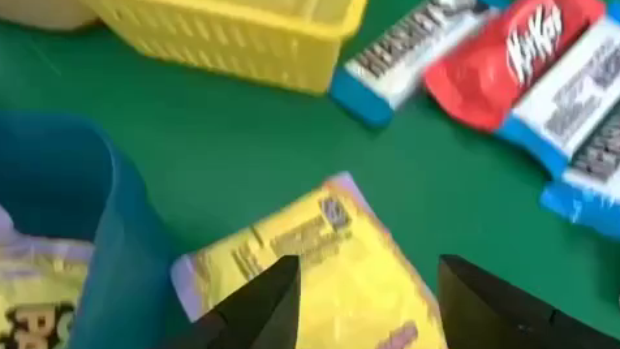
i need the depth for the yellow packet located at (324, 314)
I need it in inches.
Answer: About 5.7in.
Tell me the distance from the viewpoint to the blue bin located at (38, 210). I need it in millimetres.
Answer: Approximately 148mm.
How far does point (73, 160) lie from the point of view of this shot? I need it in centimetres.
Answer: It's about 12.7cm away.
